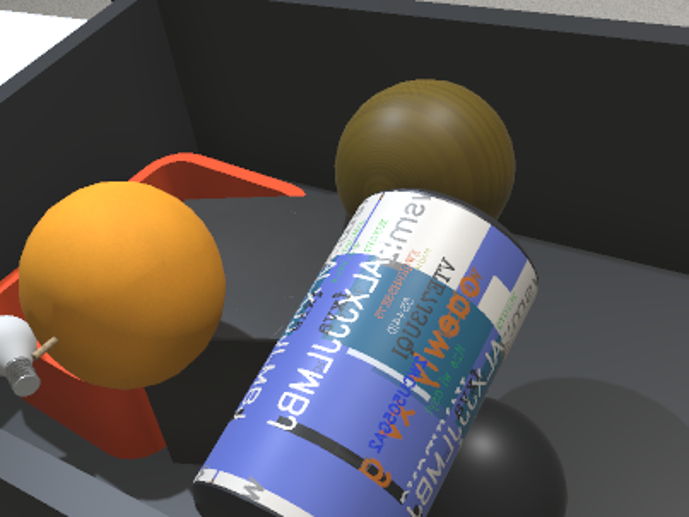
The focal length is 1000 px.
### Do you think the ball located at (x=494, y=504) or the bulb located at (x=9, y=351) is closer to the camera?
ball

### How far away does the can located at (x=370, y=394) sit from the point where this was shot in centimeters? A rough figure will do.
29

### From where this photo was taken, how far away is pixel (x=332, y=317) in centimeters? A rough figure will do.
31

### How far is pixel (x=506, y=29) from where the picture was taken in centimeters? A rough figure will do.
45

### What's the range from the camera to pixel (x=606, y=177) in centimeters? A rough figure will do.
47

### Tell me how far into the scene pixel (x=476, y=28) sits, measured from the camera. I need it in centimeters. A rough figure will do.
46

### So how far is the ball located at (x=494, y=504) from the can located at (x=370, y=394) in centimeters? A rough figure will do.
7

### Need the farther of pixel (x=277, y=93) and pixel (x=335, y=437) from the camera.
pixel (x=277, y=93)

